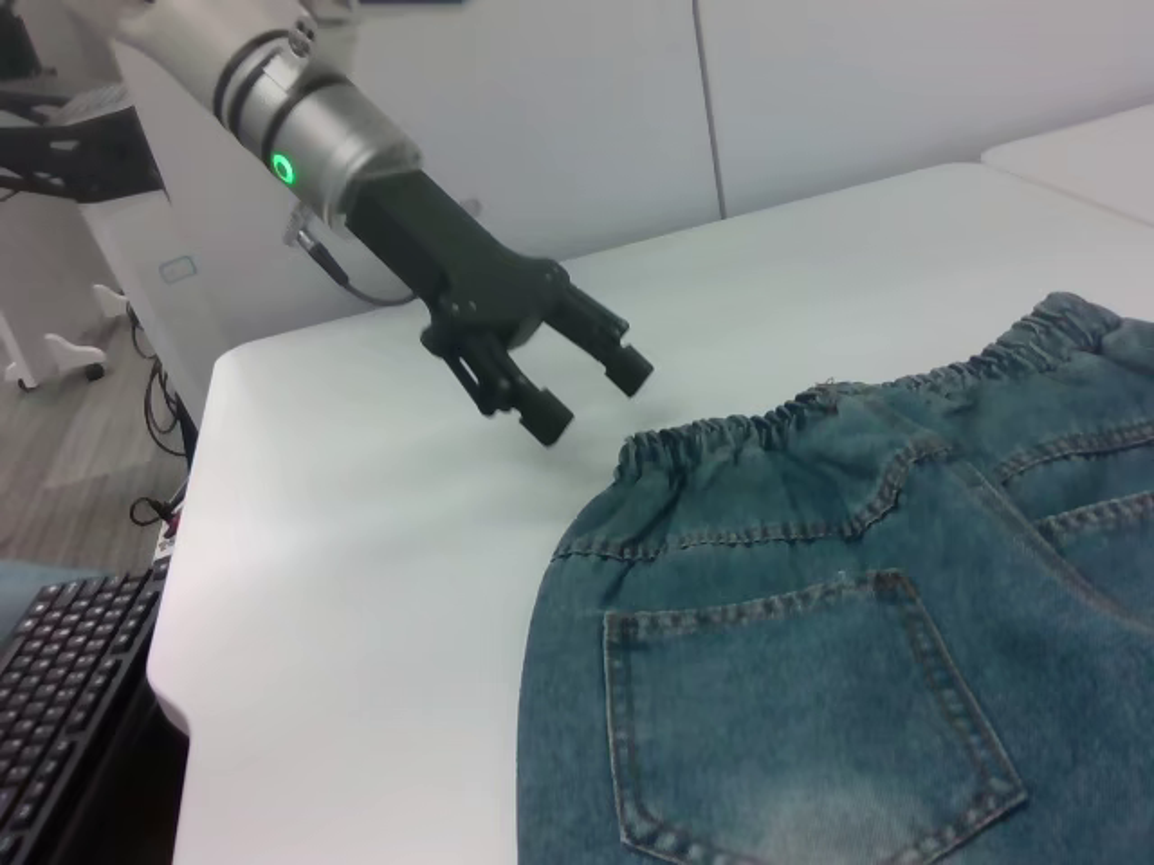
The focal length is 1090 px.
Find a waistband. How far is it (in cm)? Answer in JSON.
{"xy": [1064, 325], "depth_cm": 55.8}
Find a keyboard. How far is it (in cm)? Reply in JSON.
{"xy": [74, 656], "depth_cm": 52.9}
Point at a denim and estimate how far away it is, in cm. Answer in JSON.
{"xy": [842, 629], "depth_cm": 40.2}
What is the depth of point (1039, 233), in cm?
69.3
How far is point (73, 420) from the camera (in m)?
2.237
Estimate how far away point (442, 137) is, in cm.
77.5
